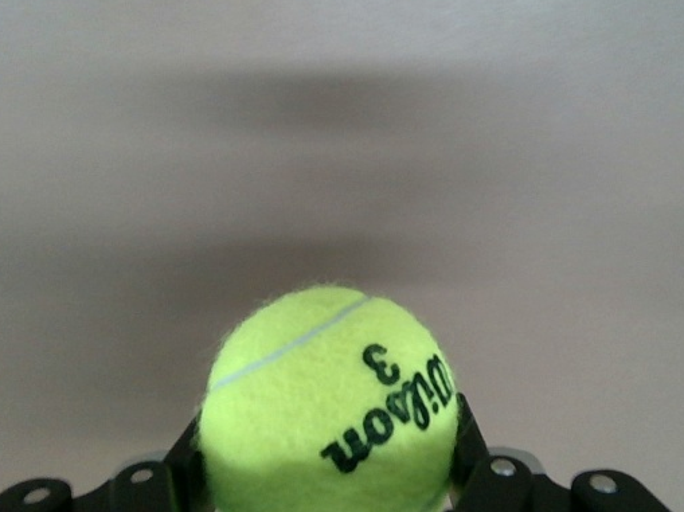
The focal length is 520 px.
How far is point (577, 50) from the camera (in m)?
0.28
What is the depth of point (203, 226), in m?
0.32
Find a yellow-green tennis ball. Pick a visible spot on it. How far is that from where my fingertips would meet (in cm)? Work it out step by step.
Where the fingertips would meet: pixel (337, 415), depth ≈ 16.4 cm
Yellow-green tennis ball: pixel (328, 426), depth ≈ 11.4 cm
Ahead = object depth - fingertip depth = 11.4 - 16.4 = -5.0 cm
Right of the fingertips ≈ 0.1 cm
Down from the fingertips ≈ -1.6 cm
Distance = sqrt(ahead^2 + right^2 + down^2) = sqrt((-5.0)^2 + 0.1^2 + (-1.6)^2) = 5.3 cm
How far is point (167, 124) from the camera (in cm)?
30.2
